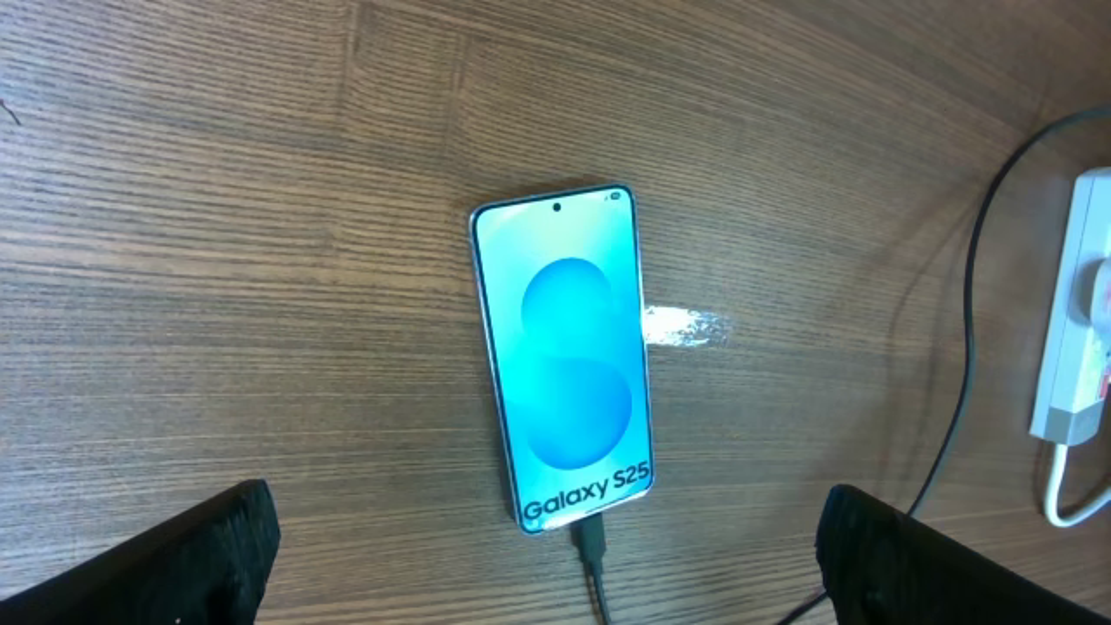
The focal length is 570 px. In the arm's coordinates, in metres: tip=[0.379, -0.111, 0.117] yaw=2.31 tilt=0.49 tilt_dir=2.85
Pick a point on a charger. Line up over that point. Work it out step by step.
Charger: pixel (591, 542)
Spot straight below the gripper: (406, 334)
Error right in the image ≈ 0.082 m
Error up in the image ≈ -0.109 m
Image right, in the arm's axes = (cos(yaw), sin(yaw)) = (cos(2.31), sin(2.31)) = (-0.674, 0.739)
Image up, in the arm's axes = (-sin(yaw), cos(yaw)) = (-0.739, -0.674)
Move = error right × image right + error up × image up = 0.082 × (-0.674, 0.739) + (-0.109) × (-0.739, -0.674) = (0.025, 0.134) m
Target = tip + move = (0.379, -0.111) + (0.025, 0.134) = (0.404, 0.023) m
Length of the move = √(0.025² + 0.134²) = 0.136 m
Lined up before moving (within 0.02 m)? 0.136 ≥ 0.02, so no
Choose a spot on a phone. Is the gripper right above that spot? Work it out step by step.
Phone: pixel (565, 375)
Spot straight below the gripper: (406, 334)
Error right in the image ≈ 0.063 m
Error up in the image ≈ -0.022 m
Image right, in the arm's axes = (cos(yaw), sin(yaw)) = (cos(2.31), sin(2.31)) = (-0.674, 0.739)
Image up, in the arm's axes = (-sin(yaw), cos(yaw)) = (-0.739, -0.674)
Move = error right × image right + error up × image up = 0.063 × (-0.674, 0.739) + (-0.022) × (-0.739, -0.674) = (-0.026, 0.061) m
Target = tip + move = (0.379, -0.111) + (-0.026, 0.061) = (0.353, -0.050) m
Length of the move = √((-0.026)² + 0.061²) = 0.066 m
Lined up (within 0.02 m)? 0.066 ≥ 0.02, so no
